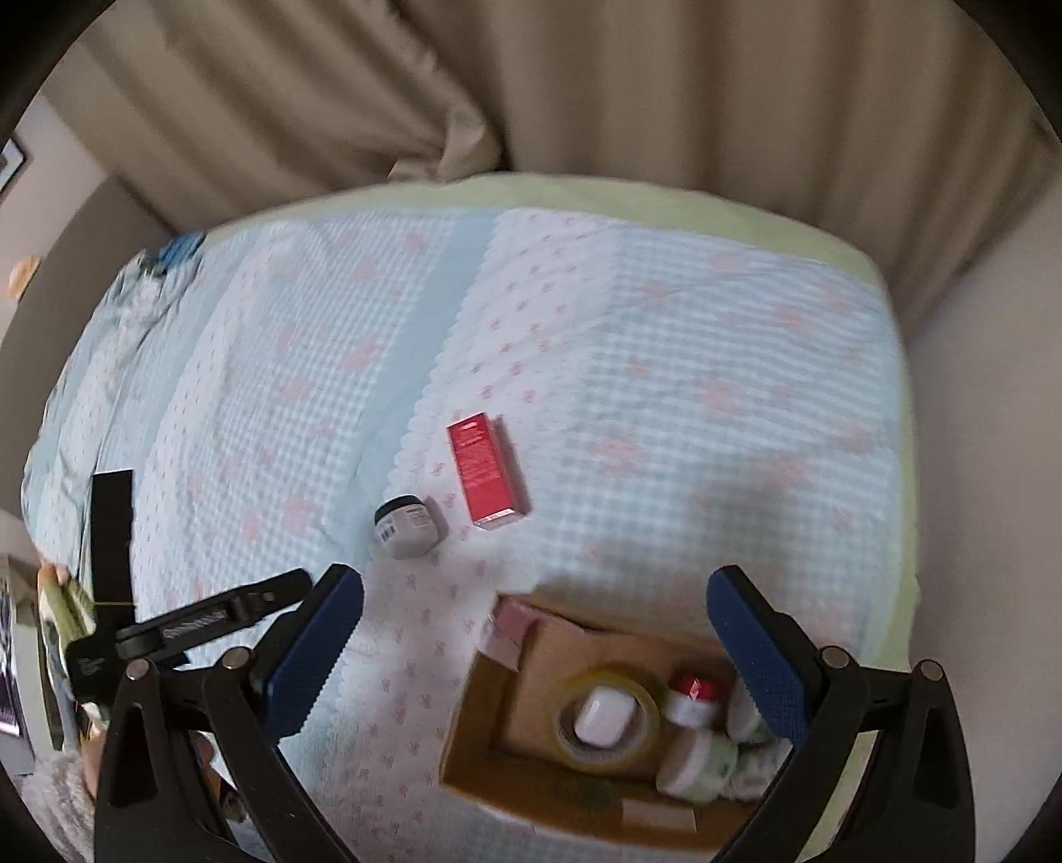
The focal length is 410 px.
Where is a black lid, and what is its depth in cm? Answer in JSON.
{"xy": [397, 504], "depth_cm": 35.1}
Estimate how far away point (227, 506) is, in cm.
44.3
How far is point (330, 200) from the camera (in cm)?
62.7
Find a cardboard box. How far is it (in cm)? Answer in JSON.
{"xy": [495, 724], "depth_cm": 30.1}
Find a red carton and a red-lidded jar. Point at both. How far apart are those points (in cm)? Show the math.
Red carton: pixel (486, 469), depth ~ 35.4 cm
Red-lidded jar: pixel (692, 694), depth ~ 25.5 cm
Offset across the image ~ 23.6 cm
Depth offset = 35.4 - 25.5 = 9.9 cm
Total distance = sqrt(offset across the image**2 + depth offset**2) = sqrt(23.6**2 + 9.9**2) = 25.6 cm
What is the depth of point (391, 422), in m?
0.430
